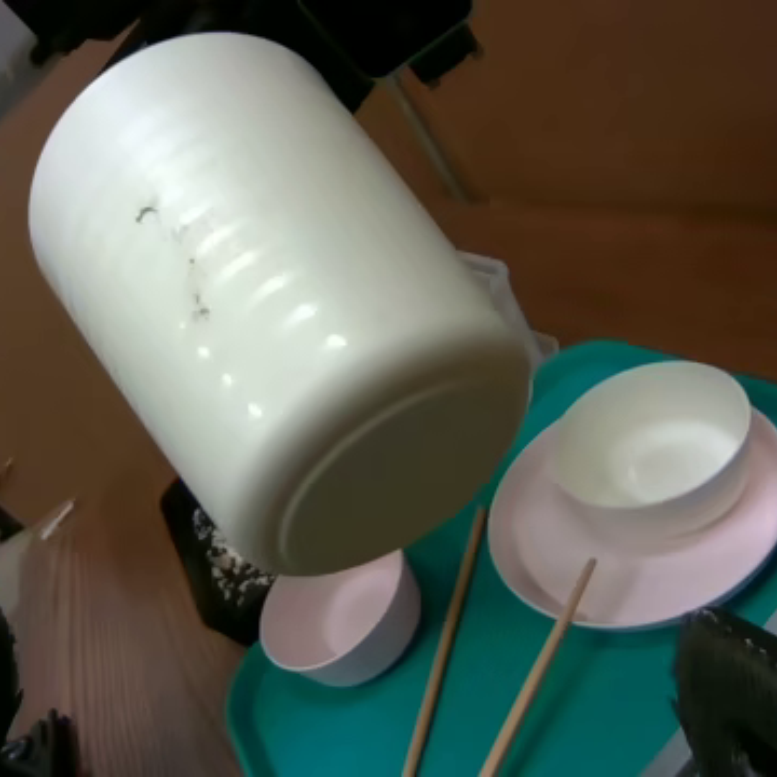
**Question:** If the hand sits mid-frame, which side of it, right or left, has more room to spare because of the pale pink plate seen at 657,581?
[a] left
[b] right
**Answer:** a

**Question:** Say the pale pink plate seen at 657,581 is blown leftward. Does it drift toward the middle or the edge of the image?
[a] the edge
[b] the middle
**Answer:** b

